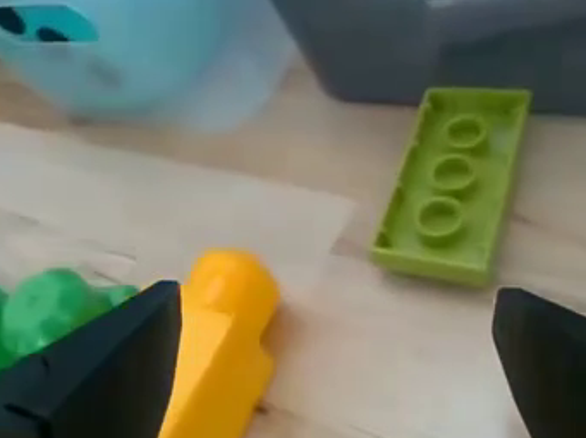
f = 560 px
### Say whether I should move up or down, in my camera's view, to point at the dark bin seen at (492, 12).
Up

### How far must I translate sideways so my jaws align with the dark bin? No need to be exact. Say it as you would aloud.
Right by five centimetres

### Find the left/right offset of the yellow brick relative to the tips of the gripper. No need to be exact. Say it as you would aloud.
Left by three centimetres

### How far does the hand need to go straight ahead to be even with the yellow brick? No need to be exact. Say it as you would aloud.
Two centimetres

